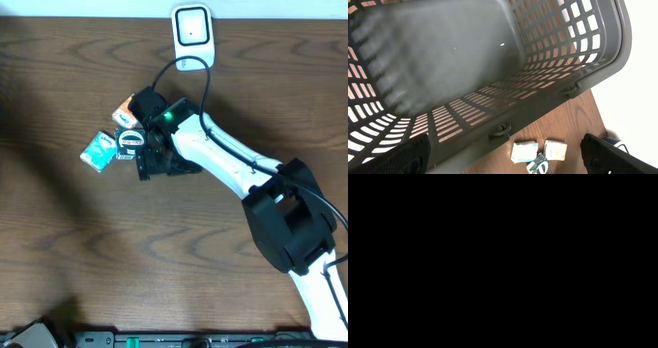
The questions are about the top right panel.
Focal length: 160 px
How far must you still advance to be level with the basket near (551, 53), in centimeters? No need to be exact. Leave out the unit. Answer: 30
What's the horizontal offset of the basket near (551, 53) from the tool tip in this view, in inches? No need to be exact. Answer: right by 4
